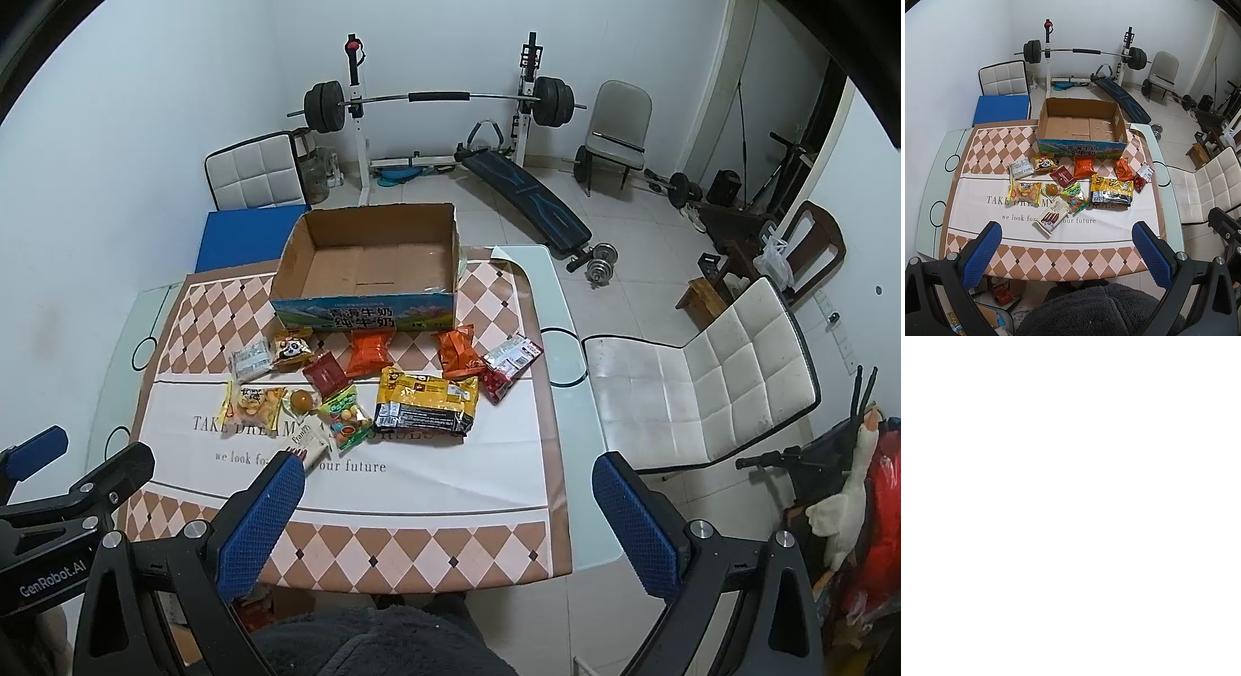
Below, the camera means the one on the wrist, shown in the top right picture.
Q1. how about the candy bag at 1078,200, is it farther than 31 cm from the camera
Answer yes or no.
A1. Yes

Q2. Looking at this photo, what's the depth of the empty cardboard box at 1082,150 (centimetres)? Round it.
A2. Approx. 57 cm

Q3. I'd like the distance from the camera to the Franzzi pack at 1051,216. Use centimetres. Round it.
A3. Approx. 51 cm

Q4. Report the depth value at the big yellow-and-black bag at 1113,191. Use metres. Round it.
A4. Approx. 0.54 m

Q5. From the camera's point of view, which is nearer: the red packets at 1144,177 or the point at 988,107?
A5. The red packets at 1144,177

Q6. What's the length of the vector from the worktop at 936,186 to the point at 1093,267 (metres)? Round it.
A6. Approx. 0.74 m

